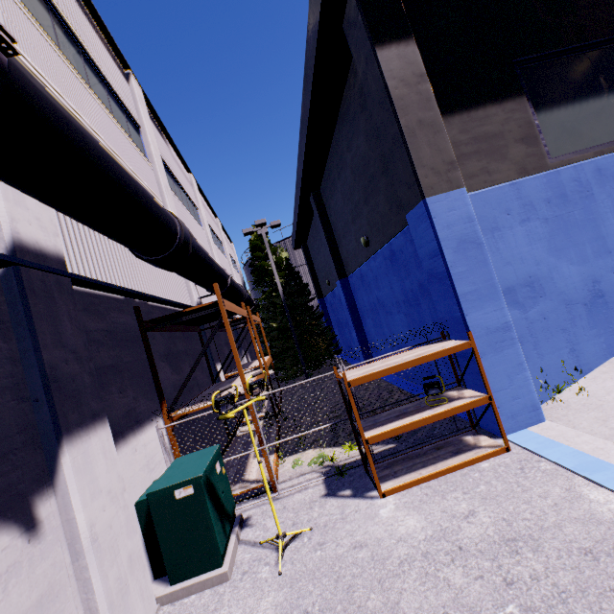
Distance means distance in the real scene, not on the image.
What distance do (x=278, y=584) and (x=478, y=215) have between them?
7.76 metres

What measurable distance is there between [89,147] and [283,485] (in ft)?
23.1

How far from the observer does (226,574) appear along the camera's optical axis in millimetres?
4570

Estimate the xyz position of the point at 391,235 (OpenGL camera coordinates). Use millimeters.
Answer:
(2632, 2215, -9516)

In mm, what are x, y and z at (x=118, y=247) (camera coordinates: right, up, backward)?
(-4337, 1379, -7062)

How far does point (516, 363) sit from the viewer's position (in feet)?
20.4

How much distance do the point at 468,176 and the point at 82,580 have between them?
942 cm

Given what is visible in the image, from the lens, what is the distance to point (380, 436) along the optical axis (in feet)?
18.0

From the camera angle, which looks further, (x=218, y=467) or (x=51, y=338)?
(x=218, y=467)

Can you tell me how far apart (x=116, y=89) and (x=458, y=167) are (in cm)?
1135

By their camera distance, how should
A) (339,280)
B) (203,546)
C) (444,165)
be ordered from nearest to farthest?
(203,546), (444,165), (339,280)

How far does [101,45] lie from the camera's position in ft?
33.5

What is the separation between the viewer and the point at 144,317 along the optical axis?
7309 mm

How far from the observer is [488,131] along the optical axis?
712 centimetres

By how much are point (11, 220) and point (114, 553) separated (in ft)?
14.5

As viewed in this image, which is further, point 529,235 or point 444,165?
point 529,235

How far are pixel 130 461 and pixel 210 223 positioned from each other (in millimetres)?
21372

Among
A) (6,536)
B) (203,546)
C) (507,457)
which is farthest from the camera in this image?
(507,457)

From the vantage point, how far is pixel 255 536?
213 inches

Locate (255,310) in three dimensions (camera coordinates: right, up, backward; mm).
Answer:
(-4026, -263, -24078)

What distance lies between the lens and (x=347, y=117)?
33.3 feet

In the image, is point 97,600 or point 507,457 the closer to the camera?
point 97,600

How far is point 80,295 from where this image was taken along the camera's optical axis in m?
5.14
